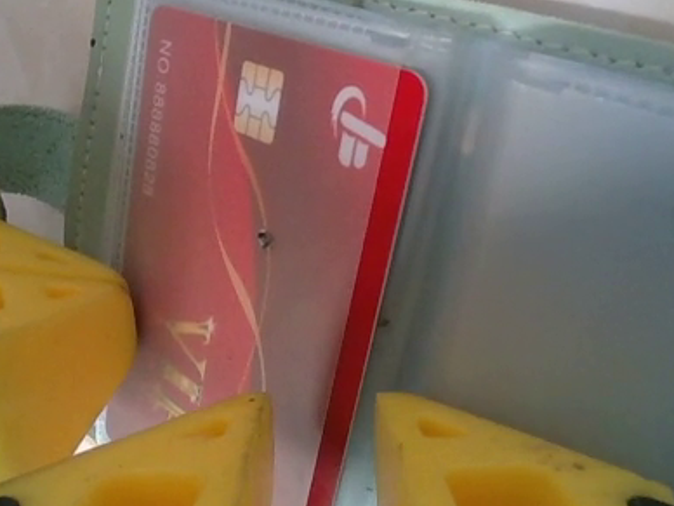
[request] Relative to my gripper, is the soft grey-green bifold card holder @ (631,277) on the left or the right?
1) right
2) left
[reply] 1
[request] How far must I translate sideways so my jaws align with the reddish credit card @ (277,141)?
[reply] 0.007 metres to the left
[request] How far ahead, along the approach direction, is the reddish credit card from the gripper fingers?
1) 0.003 metres
2) 0.025 metres
3) 0.006 metres
4) 0.012 metres
[reply] 2
[request] The soft grey-green bifold card holder — depth?
1) 0.074 metres
2) 0.041 metres
[reply] 1
